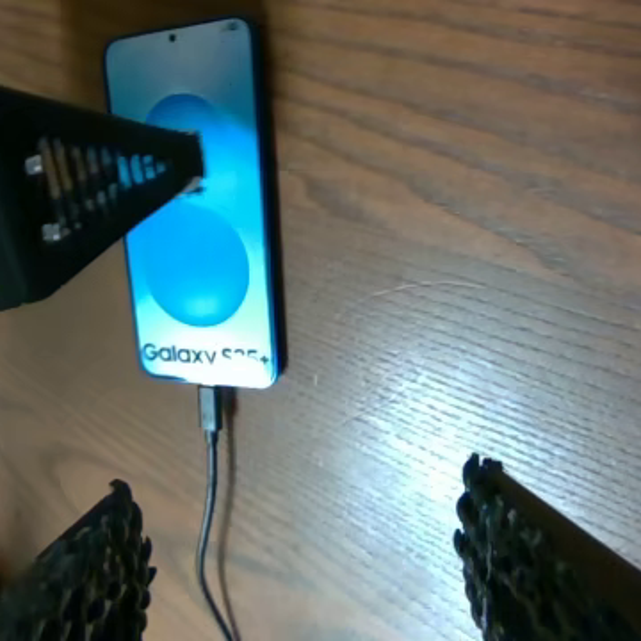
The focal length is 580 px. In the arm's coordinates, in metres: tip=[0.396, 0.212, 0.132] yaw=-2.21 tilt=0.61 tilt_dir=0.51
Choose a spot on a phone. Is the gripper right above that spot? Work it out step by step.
Phone: pixel (184, 72)
Going straight down, the gripper lands at: (491, 352)
Error right in the image: about -0.129 m
Error up in the image: about 0.108 m
Image right, in the arm's axes = (cos(yaw), sin(yaw)) = (cos(-2.21), sin(-2.21)) = (-0.597, -0.803)
Image up, in the arm's axes = (-sin(yaw), cos(yaw)) = (0.803, -0.597)
Move = error right * image right + error up * image up = -0.129 * (-0.597, -0.803) + 0.108 * (0.803, -0.597) = (0.164, 0.039) m
Target = tip + move = (0.396, 0.212) + (0.164, 0.039) = (0.560, 0.251) m
Distance to move = sqrt(0.164^2 + 0.039^2) = 0.169 m
Lined up (within 0.02 m)? 0.169 >= 0.02, so no
